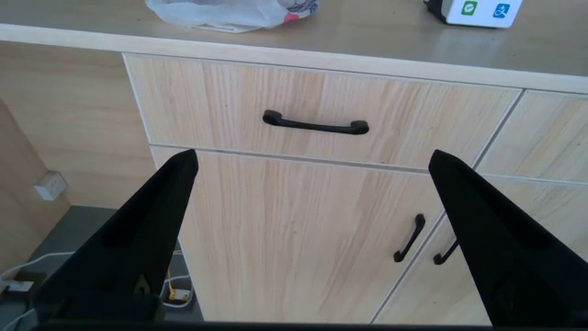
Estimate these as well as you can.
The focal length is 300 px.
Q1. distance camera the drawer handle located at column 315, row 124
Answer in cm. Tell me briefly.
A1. Somewhere near 35.8 cm.

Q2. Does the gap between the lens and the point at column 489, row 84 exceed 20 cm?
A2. yes

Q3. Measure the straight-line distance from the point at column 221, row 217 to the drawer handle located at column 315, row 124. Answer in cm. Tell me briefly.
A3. About 26.9 cm.

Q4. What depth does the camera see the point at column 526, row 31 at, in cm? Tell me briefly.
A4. It's 41.9 cm away.

